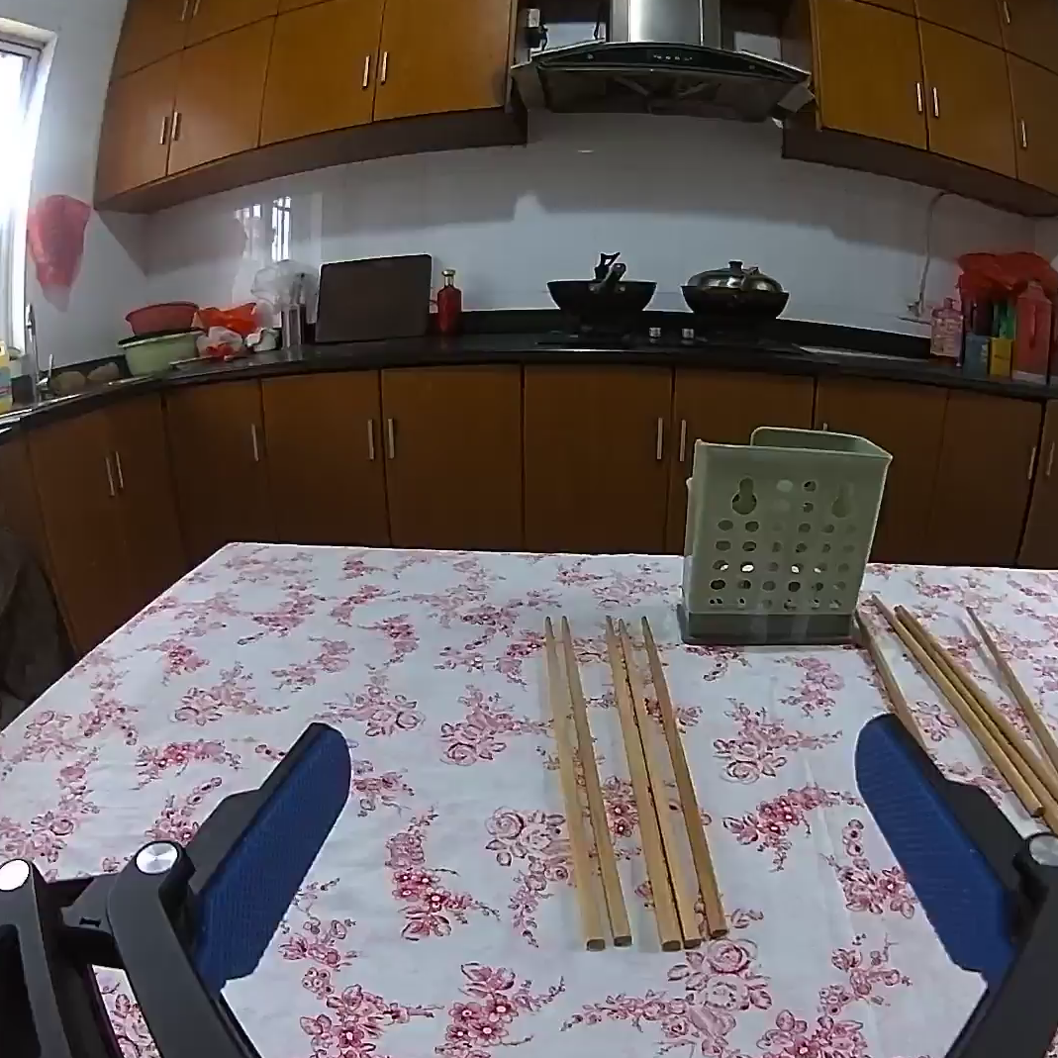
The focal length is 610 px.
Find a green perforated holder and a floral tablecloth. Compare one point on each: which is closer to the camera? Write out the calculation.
Green perforated holder: at (780, 541), depth ≈ 39.5 cm
Floral tablecloth: at (429, 1016), depth ≈ 16.3 cm
Depths: 16.3 < 39.5
Closer to the camera: floral tablecloth
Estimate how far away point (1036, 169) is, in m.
1.37
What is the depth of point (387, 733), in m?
0.32
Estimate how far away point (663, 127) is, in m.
1.71
